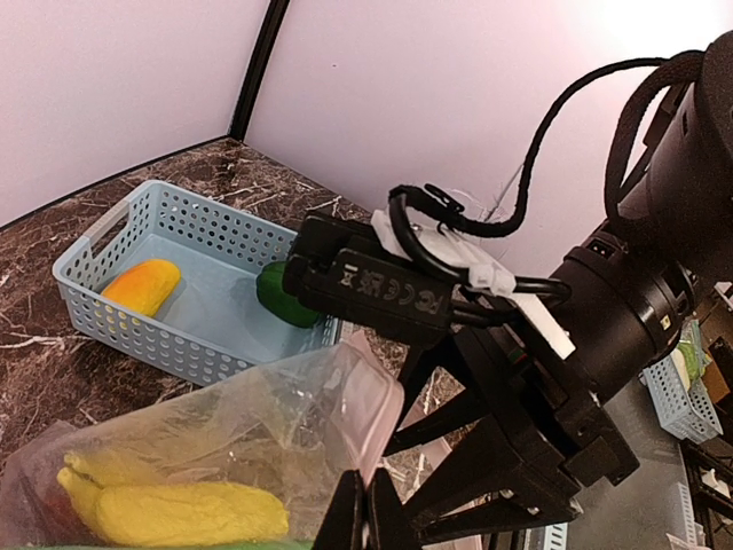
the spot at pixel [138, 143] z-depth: 602mm
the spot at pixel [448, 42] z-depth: 638mm
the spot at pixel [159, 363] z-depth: 347mm
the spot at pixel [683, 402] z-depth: 555mm
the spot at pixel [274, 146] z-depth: 878mm
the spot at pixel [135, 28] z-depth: 446mm
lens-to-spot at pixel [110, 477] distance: 196mm
